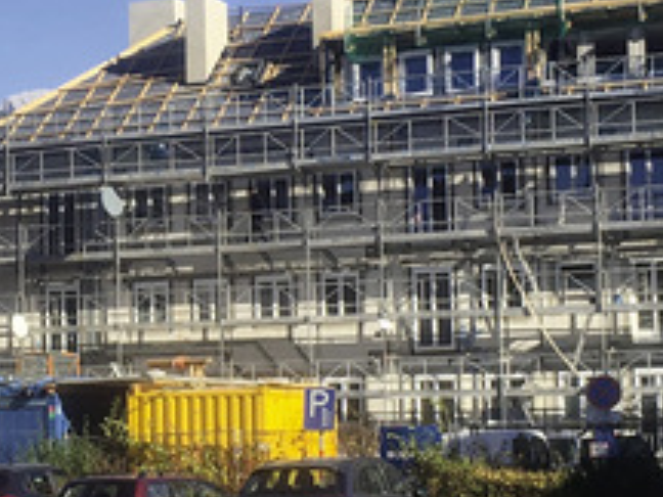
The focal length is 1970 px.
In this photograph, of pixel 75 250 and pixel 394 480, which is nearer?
pixel 394 480

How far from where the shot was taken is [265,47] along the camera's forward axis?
54045 millimetres

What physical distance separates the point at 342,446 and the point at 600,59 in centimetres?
1924

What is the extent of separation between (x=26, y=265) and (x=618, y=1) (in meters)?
16.6

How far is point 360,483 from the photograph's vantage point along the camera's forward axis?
2180 cm

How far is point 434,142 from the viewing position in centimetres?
4817

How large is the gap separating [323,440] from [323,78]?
22.1 m

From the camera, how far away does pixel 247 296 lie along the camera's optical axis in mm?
50247

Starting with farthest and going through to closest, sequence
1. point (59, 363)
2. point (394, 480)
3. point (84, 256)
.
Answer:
point (84, 256)
point (59, 363)
point (394, 480)

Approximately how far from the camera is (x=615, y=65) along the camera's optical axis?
48.9 metres

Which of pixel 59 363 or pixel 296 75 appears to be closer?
pixel 59 363

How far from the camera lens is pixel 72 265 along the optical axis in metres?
51.3

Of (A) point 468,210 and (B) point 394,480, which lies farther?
(A) point 468,210

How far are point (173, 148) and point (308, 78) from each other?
4.37m

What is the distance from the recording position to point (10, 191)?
5128 cm

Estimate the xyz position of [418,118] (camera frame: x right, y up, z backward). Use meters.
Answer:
(2.09, 3.16, -48.25)

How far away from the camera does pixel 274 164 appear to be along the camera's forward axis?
160ft

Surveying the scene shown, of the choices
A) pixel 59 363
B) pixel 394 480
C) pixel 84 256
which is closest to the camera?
pixel 394 480

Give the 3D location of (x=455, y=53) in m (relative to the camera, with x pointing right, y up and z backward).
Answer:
(3.11, 4.93, -50.43)

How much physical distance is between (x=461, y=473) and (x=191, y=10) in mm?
29986

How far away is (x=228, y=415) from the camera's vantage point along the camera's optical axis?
99.7 feet

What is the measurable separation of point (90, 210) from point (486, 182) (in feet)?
34.3

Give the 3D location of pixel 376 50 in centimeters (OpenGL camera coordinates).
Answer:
(112, 506, -5075)
